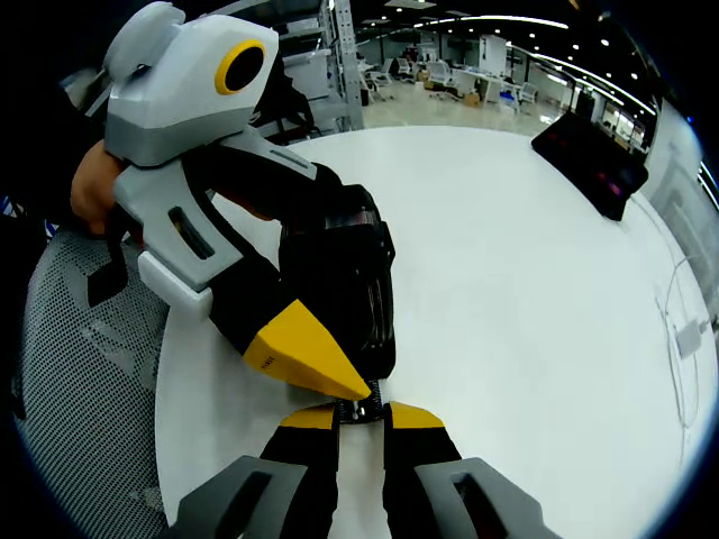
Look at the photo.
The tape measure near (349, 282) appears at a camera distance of 0.099 m.
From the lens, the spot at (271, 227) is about 0.234 m away.
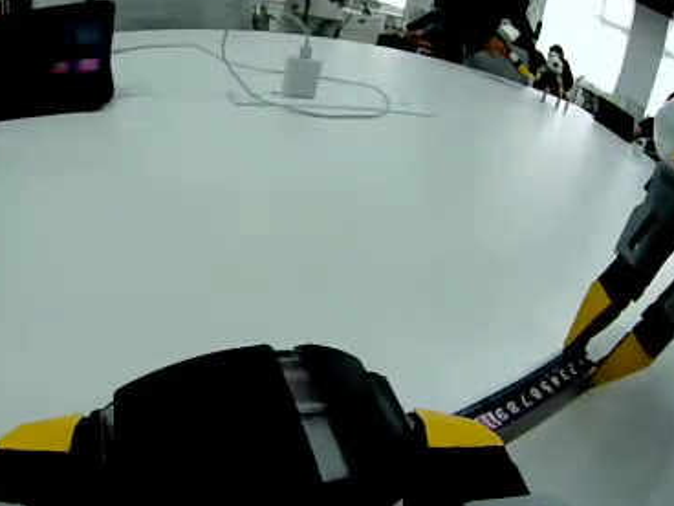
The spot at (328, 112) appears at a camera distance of 0.464 m.
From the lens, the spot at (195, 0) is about 0.865 m away.
